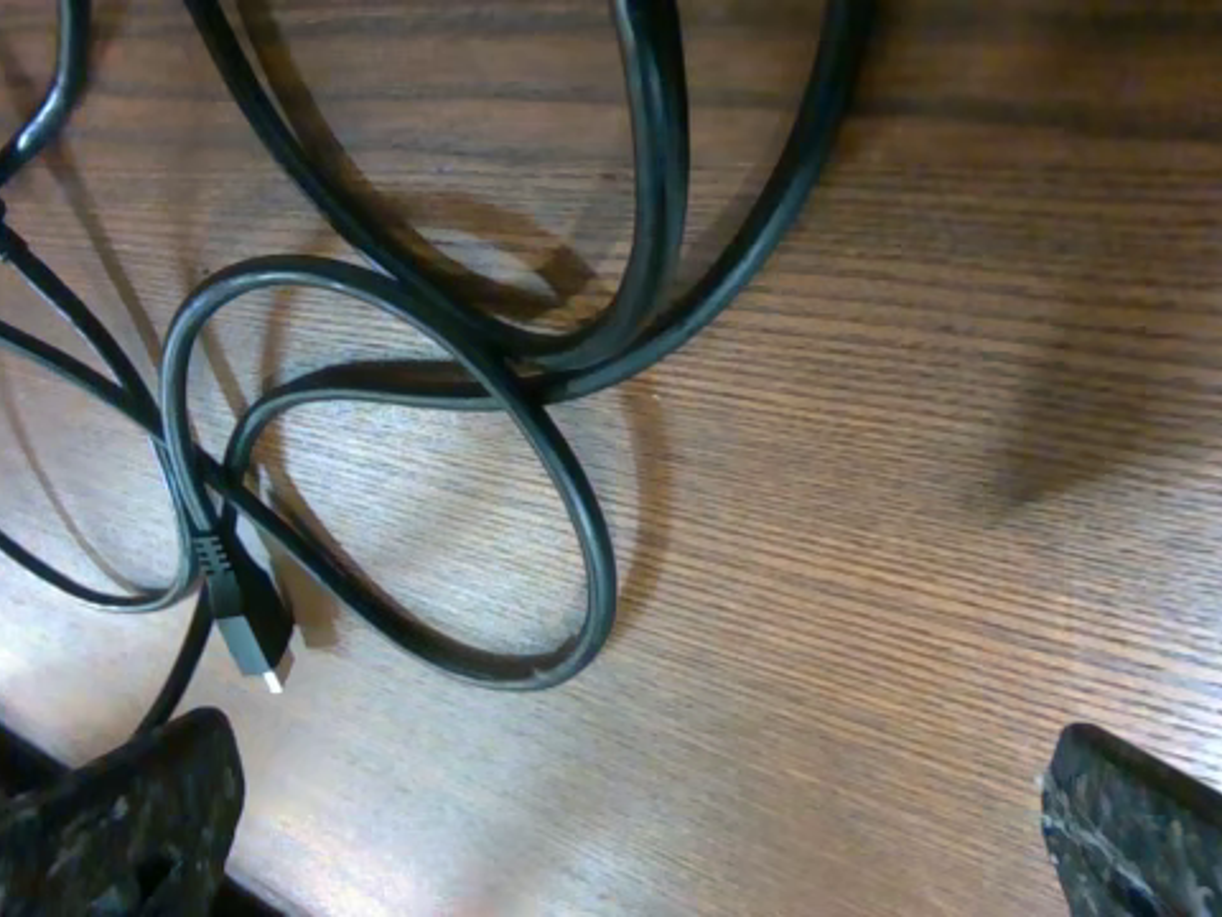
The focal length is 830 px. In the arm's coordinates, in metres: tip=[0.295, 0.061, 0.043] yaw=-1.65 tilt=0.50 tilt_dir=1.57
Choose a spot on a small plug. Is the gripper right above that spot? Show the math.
Small plug: pixel (240, 597)
Spot straight below the gripper: (809, 537)
Gap right in the image: about -0.153 m
Gap up in the image: about -0.062 m
Image right, in the arm's axes = (cos(yaw), sin(yaw)) = (cos(-1.65), sin(-1.65)) = (-0.079, -0.997)
Image up, in the arm's axes = (-sin(yaw), cos(yaw)) = (0.997, -0.079)
Move = gap right * image right + gap up * image up = -0.153 * (-0.079, -0.997) + (-0.062) * (0.997, -0.079) = (-0.050, 0.157) m
New position = tip + move = (0.295, 0.061) + (-0.050, 0.157) = (0.245, 0.218) m
Length of the move = sqrt((-0.050)^2 + 0.157^2) = 0.165 m
Lined up (within 0.02 m)? 0.165 >= 0.02, so no
